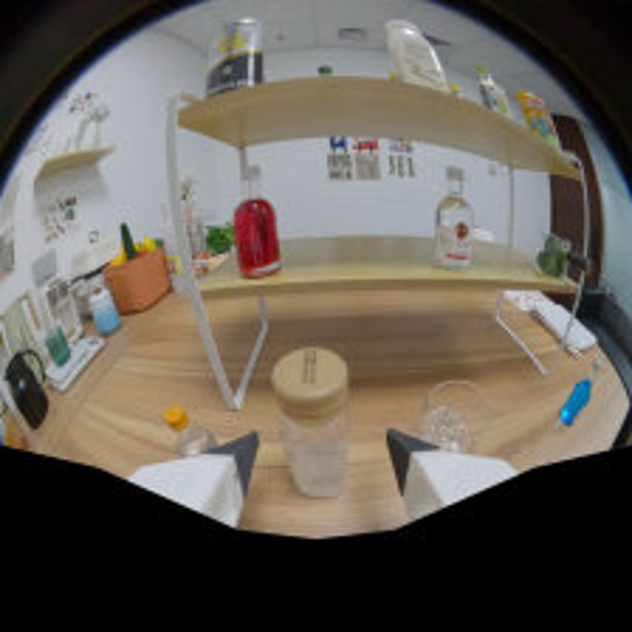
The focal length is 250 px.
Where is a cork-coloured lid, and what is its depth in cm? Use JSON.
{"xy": [311, 385], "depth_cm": 11.2}
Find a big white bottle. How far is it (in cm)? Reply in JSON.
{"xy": [455, 218], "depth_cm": 17.9}
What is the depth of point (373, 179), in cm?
170.9
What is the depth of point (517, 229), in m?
1.765
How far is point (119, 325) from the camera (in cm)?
50.5
